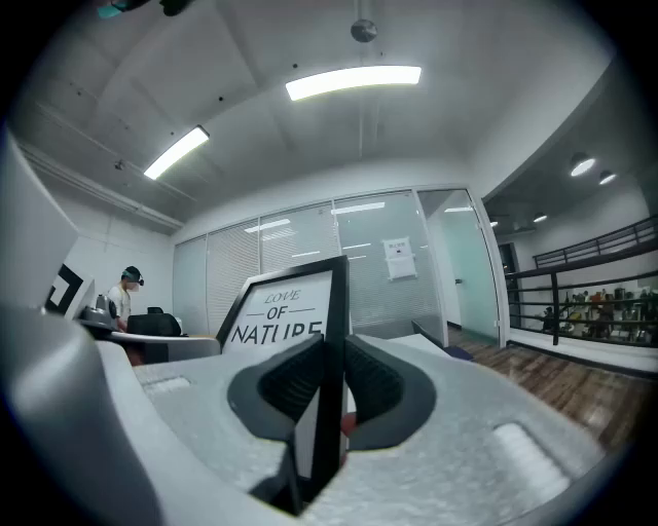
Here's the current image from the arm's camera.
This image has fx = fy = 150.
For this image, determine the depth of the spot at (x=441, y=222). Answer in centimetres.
193 cm.

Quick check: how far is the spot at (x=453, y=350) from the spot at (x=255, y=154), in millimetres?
4058 mm.

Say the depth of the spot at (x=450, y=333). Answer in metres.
2.44 m.

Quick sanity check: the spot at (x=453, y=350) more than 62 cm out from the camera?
Yes.

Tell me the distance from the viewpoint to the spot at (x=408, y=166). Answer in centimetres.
204 cm.

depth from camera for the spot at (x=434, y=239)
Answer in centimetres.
202 cm.

